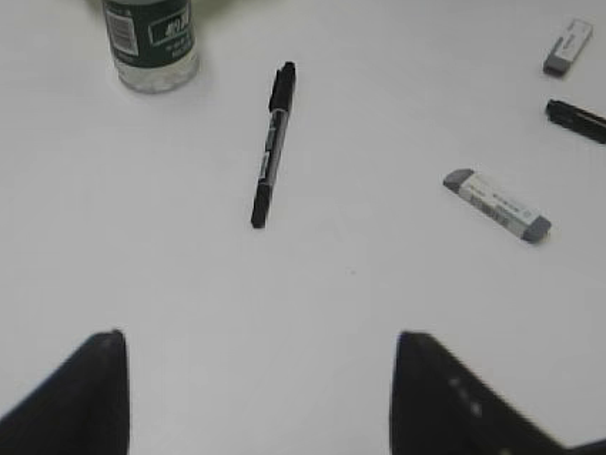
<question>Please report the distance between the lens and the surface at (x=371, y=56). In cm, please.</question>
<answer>It's roughly 50.8 cm from the lens.</answer>
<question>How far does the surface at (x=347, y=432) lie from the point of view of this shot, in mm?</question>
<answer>Somewhere near 351 mm.</answer>
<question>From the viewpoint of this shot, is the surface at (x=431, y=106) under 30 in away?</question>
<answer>yep</answer>
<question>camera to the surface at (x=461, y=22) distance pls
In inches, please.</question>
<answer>Its depth is about 20.9 in.</answer>
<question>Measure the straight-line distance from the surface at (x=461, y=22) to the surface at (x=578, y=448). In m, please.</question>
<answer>~0.314 m</answer>
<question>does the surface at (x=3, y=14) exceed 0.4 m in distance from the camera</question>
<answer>yep</answer>
